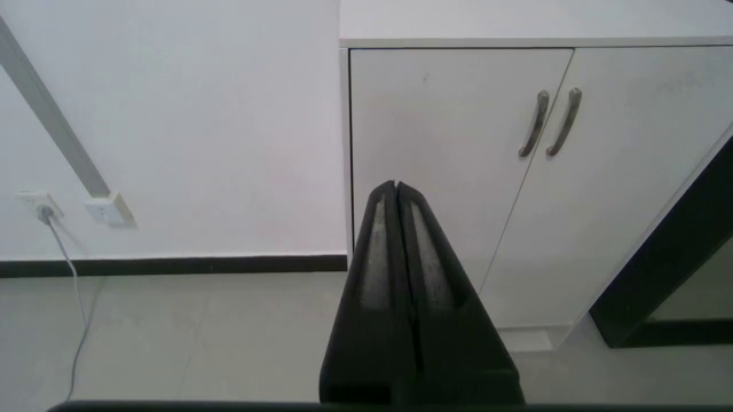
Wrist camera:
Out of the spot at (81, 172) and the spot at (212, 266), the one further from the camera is the spot at (212, 266).
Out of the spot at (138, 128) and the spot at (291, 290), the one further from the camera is the spot at (291, 290).
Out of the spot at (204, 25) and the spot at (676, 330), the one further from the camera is the spot at (676, 330).
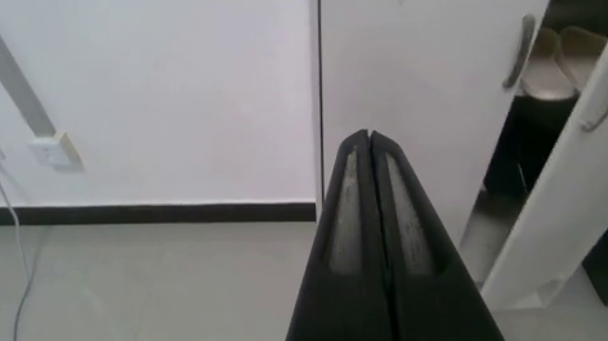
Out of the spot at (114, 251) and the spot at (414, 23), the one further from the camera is the spot at (114, 251).
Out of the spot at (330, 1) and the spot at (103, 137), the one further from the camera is the spot at (103, 137).
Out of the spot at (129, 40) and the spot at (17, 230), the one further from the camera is the spot at (17, 230).
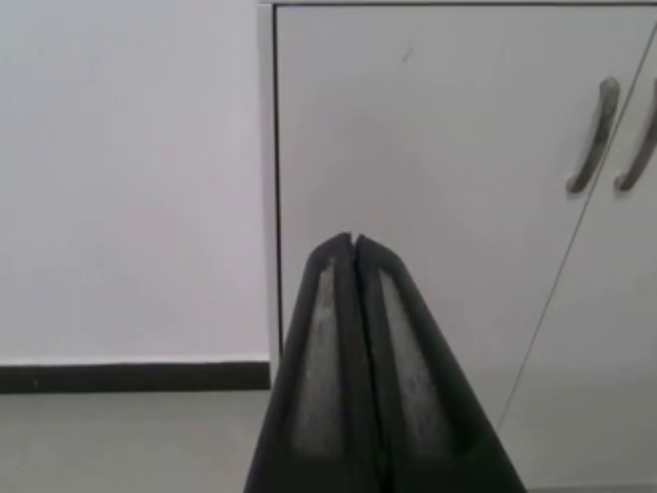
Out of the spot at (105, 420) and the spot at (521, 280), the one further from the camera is the spot at (105, 420).
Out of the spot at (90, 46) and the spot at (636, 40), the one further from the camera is the spot at (90, 46).
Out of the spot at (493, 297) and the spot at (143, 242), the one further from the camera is the spot at (143, 242).
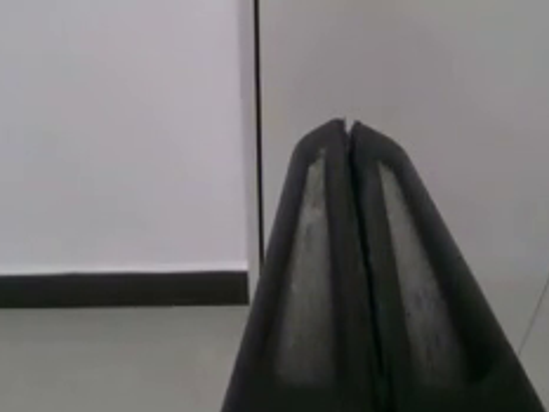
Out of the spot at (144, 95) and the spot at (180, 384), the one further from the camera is the spot at (180, 384).
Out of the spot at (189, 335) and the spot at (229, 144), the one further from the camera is the spot at (189, 335).
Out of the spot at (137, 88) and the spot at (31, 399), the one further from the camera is the spot at (31, 399).
